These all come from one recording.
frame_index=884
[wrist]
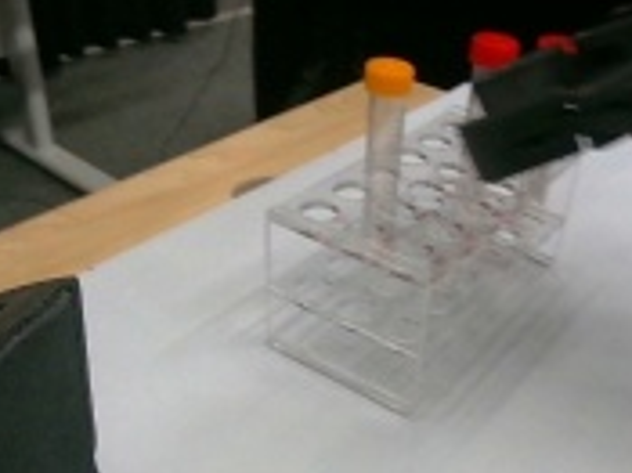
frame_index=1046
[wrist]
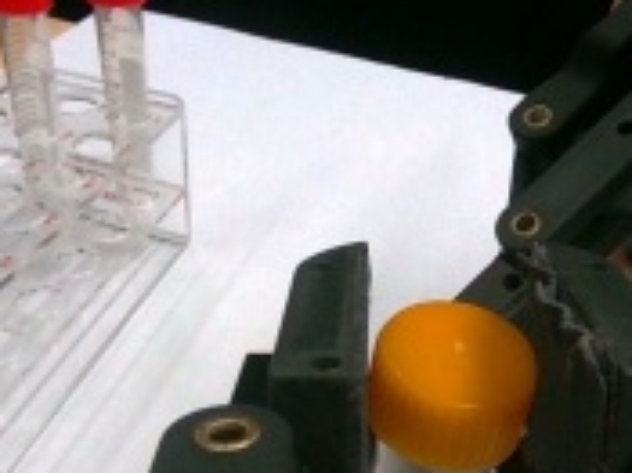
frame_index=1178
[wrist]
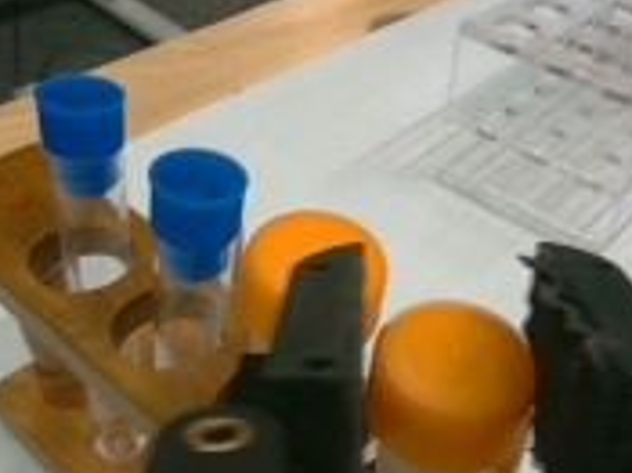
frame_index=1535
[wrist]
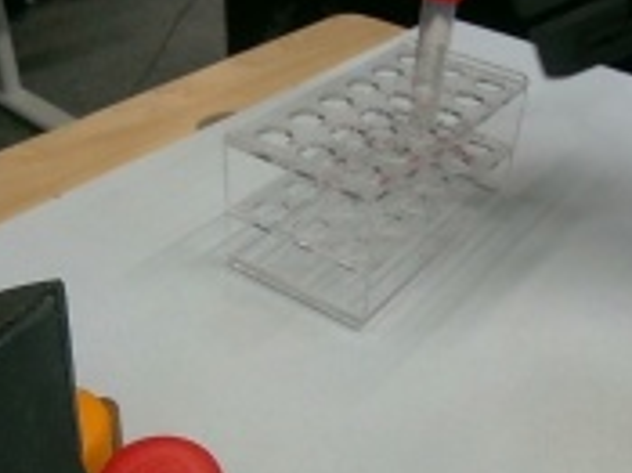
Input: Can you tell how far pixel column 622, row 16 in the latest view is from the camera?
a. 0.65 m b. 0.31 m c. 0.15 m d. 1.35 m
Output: b.
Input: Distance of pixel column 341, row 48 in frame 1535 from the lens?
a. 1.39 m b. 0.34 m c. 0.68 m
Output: c.
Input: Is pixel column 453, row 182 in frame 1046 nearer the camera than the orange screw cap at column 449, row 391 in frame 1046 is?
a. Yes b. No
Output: b.
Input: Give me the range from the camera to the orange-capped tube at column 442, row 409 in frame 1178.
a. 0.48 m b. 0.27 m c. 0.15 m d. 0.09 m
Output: d.
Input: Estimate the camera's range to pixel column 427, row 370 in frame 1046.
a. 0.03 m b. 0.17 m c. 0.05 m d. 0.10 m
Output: d.
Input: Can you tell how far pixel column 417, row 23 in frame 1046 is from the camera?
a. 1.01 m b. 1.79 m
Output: a.
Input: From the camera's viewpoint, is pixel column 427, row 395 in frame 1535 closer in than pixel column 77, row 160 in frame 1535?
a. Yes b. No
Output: a.
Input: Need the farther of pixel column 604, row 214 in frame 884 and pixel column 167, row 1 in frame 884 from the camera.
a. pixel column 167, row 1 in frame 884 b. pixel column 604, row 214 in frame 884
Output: a.
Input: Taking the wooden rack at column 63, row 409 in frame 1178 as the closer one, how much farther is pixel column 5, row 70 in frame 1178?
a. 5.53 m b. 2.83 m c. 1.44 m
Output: c.
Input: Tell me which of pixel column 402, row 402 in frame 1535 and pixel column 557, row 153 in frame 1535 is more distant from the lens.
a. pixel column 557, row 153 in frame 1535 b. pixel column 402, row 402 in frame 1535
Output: a.
